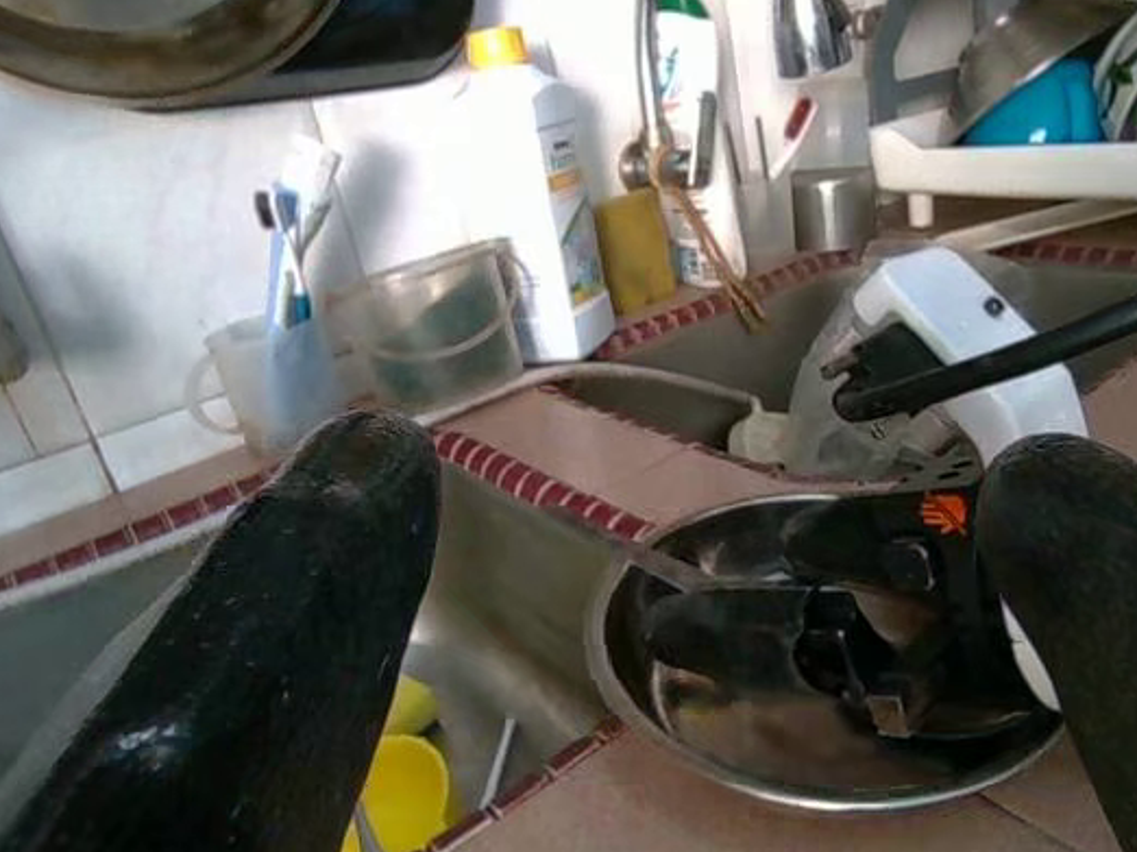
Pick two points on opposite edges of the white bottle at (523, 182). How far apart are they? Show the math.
True size ~ 22.5 cm
Endpoints: (496, 30), (556, 360)
Size in pixels = sqrt((556 - 496)**2 + (360 - 30)**2) = 335 px
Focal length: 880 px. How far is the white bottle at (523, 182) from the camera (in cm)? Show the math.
Distance from the camera = focal length * true size / size in pixels = 880 * 22.5 / 335 = 59.1 cm
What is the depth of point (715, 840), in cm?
23.6
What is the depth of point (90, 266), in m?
0.520
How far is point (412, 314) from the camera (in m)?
0.534
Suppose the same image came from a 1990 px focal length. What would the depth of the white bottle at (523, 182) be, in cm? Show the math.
Distance from the camera = focal length * true size / size in pixels = 1990 * 22.5 / 335 = 133.7 cm
